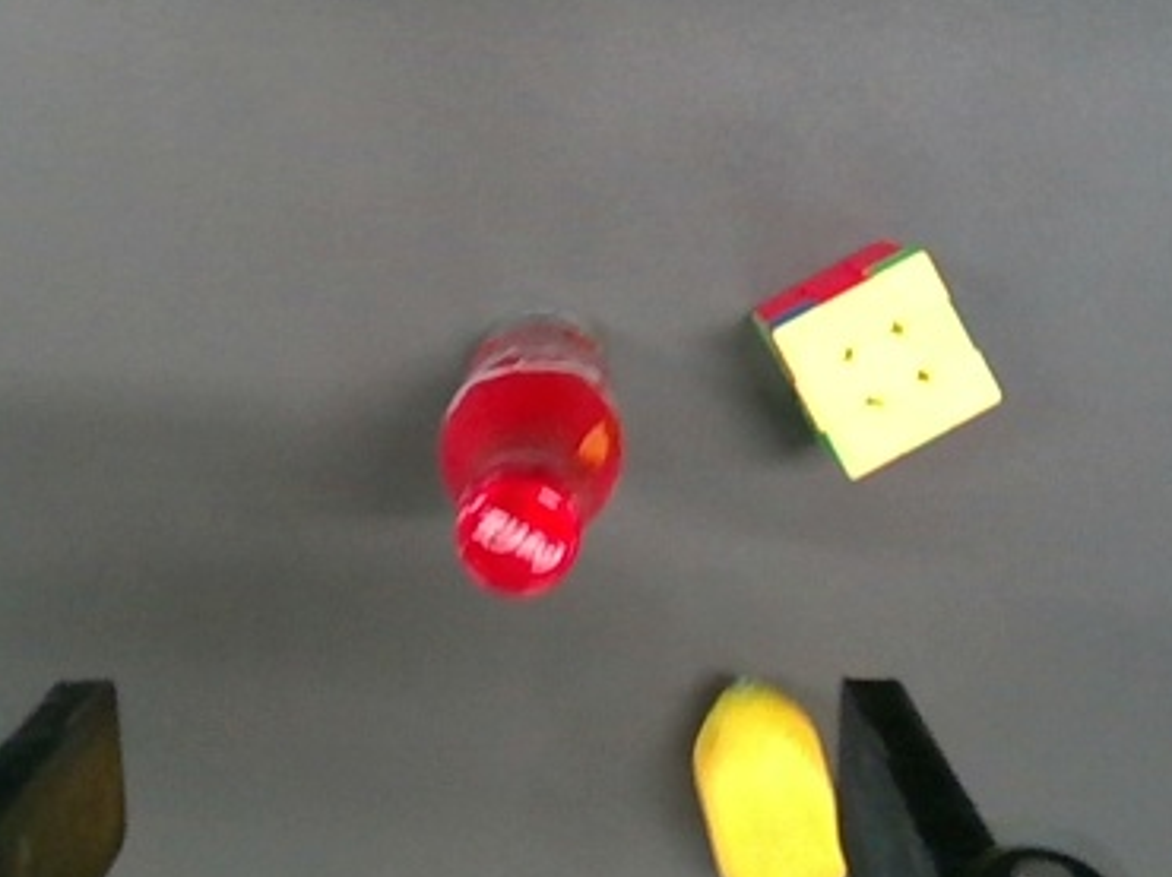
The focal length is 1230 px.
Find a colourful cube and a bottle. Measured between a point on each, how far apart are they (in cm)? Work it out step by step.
Colourful cube: pixel (879, 353), depth ≈ 39.8 cm
Bottle: pixel (533, 422), depth ≈ 31.2 cm
Gap in the image plane ≈ 11.2 cm
Depth gap = 39.8 - 31.2 = 8.6 cm
Total distance = √(gap in the image plane² + depth gap²) = √(11.2² + 8.6²) = 14.1 cm
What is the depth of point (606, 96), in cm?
43.9
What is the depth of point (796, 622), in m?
0.457
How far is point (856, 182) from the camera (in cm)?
44.2
